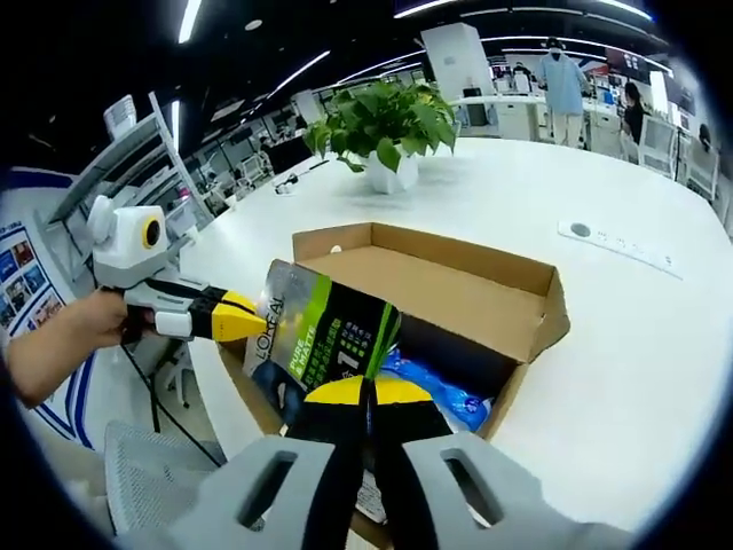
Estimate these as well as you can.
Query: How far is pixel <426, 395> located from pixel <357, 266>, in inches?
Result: 9.2 in
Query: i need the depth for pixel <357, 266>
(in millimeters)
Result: 309 mm
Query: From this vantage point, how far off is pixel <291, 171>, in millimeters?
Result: 1433 mm
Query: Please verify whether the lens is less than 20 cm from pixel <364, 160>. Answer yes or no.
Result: No
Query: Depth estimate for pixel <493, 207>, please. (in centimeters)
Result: 42.3 cm
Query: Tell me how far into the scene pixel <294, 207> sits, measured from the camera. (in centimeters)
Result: 79.0 cm
